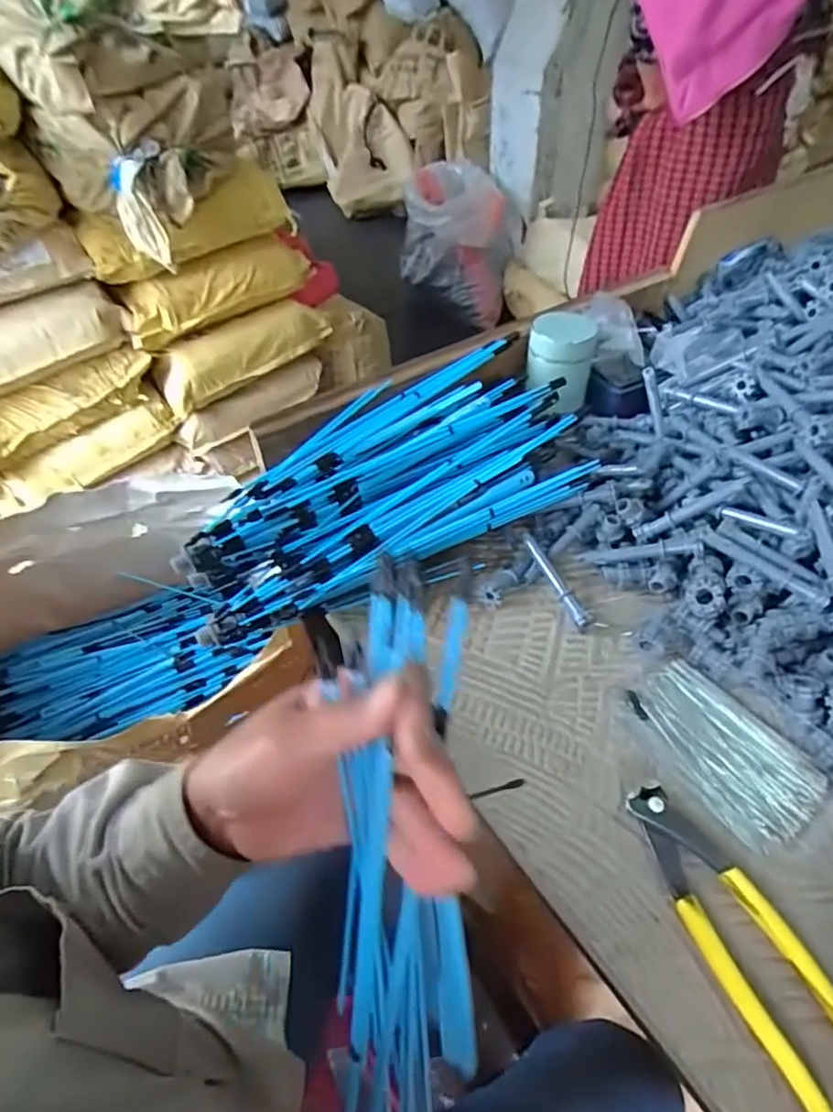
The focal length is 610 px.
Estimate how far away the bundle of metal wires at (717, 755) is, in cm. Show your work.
Edges: (645, 678), (805, 828)
Actual span ~ 15.0 cm
Apparent span = sqrt((805 - 645)**2 + (828 - 678)**2) = 219 px
Distance = focal length * actual span / apparent span = 610 * 15.0 / 219 = 41.8 cm
